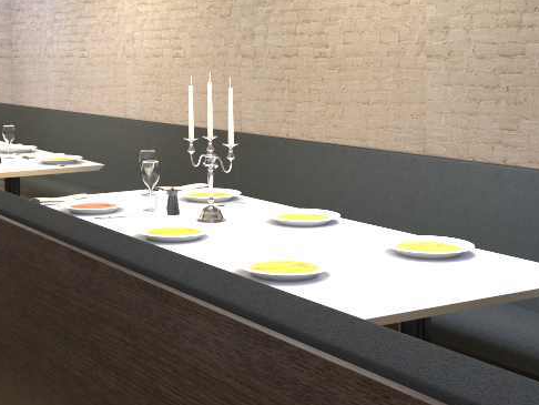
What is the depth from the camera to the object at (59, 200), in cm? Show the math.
Edge pixels: (31, 200), (89, 196)
True size parallel to the image plane ≈ 29.0 cm
Size in pixels = √((89 - 31)² + (200 - 196)²) = 58 px
Focal length ≈ 980 px
Depth = focal length · true size / size in pixels = 980 · 29.0 / 58 = 490.0 cm
